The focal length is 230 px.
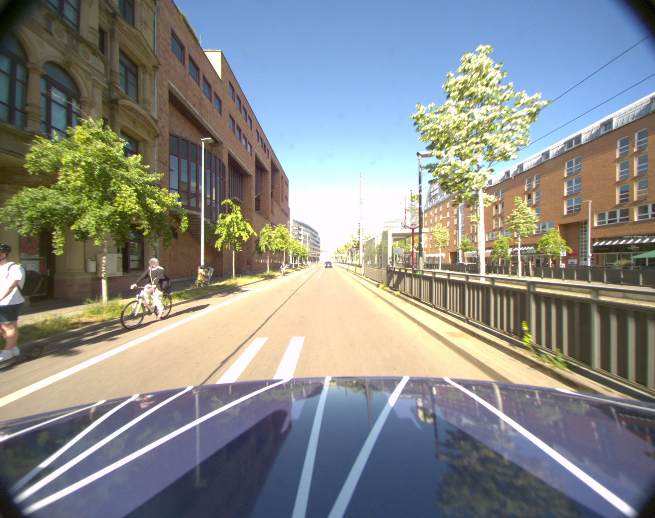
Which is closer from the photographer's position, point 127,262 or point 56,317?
point 56,317

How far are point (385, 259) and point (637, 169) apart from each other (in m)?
38.6

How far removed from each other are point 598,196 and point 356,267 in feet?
111

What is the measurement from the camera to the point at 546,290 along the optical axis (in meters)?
12.2

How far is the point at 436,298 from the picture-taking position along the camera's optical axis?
5.77 meters

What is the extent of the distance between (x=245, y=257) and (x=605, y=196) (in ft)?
148

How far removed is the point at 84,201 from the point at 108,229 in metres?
0.90

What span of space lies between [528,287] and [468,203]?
12002 millimetres

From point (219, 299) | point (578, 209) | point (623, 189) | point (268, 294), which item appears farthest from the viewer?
point (578, 209)

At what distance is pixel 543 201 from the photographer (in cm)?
3686

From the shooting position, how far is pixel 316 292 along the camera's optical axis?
12.2 meters

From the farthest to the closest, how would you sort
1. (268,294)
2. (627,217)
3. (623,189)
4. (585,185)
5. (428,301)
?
(585,185)
(623,189)
(627,217)
(268,294)
(428,301)

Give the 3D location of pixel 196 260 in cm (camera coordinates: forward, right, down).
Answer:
(1932, -1108, -6)

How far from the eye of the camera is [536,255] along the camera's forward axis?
37719 millimetres

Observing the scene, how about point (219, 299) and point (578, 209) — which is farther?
point (578, 209)

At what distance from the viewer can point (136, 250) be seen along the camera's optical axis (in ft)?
41.8

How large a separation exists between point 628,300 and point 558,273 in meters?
6.31

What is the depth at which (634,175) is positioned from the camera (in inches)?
1023

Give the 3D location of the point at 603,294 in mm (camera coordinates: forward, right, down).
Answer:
(9621, 11488, 1370)

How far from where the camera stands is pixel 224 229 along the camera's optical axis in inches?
637

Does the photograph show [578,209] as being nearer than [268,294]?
No

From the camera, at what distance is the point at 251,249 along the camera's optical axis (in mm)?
30331

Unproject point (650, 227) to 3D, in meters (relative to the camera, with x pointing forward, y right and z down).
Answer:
(24.53, 34.29, -3.69)
